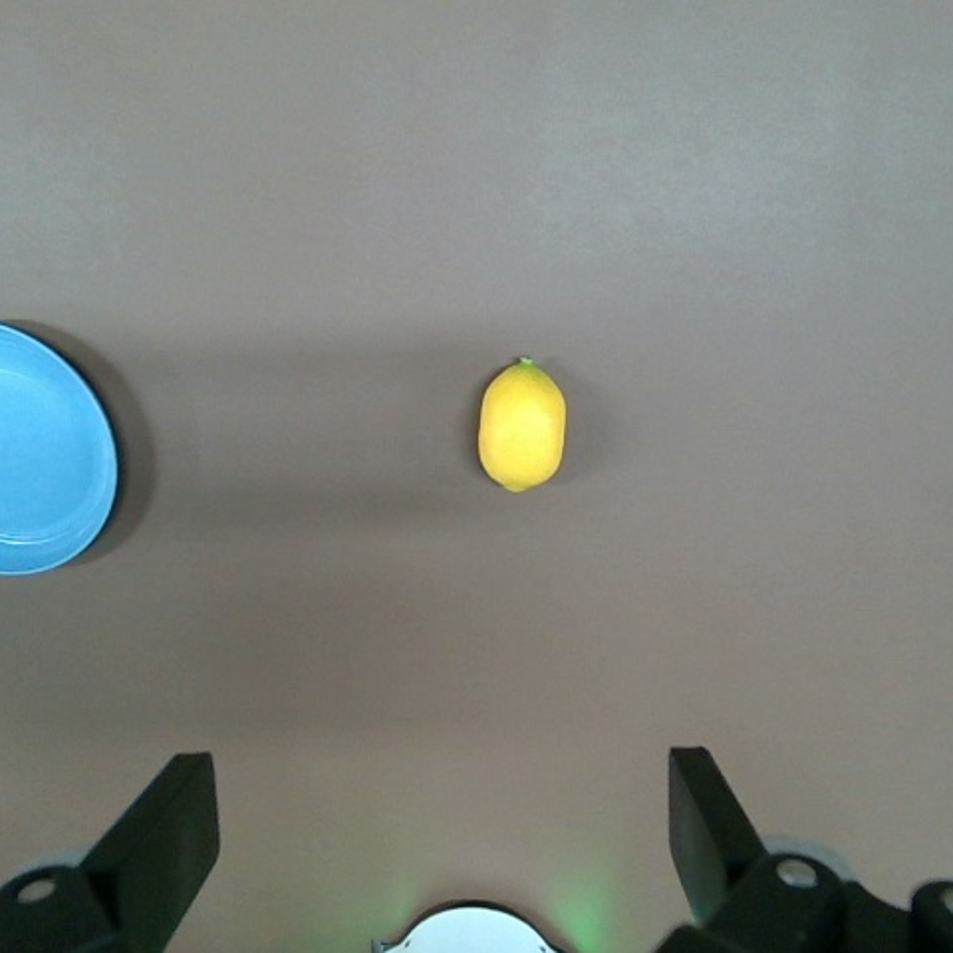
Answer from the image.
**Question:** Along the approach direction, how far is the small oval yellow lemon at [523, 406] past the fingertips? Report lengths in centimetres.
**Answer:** 35.8 cm or so.

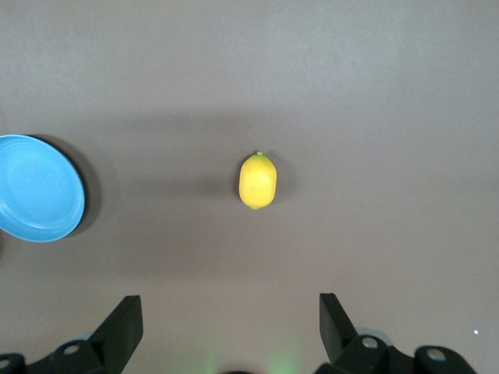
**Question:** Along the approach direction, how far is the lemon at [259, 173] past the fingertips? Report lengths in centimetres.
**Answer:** 30.5 cm or so.

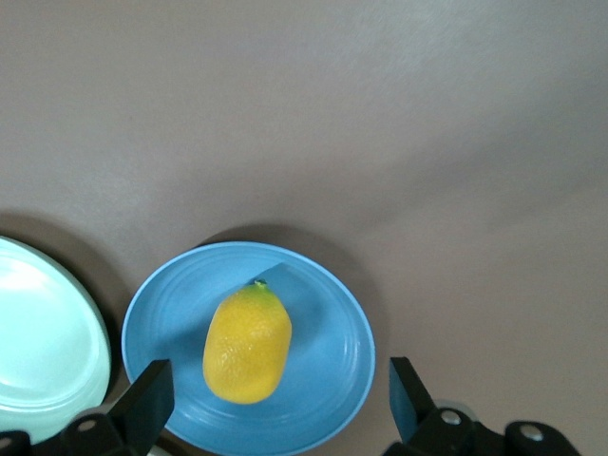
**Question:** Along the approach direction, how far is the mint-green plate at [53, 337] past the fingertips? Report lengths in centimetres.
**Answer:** 14.2 cm or so.

